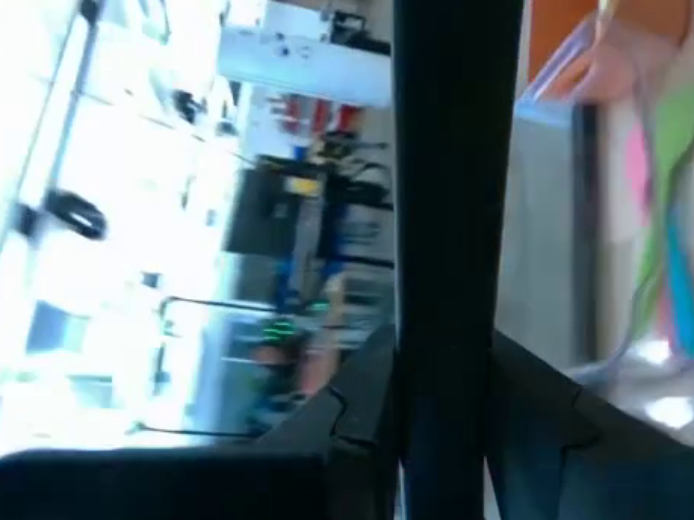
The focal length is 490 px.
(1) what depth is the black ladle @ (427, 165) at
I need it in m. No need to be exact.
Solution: 0.07m
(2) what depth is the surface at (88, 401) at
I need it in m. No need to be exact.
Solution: 3.13m
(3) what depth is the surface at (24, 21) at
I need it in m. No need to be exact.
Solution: 2.89m
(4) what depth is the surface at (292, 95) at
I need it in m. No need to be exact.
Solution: 4.94m
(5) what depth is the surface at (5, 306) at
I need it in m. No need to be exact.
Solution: 2.76m
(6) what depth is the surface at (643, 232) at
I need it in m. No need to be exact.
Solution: 0.39m
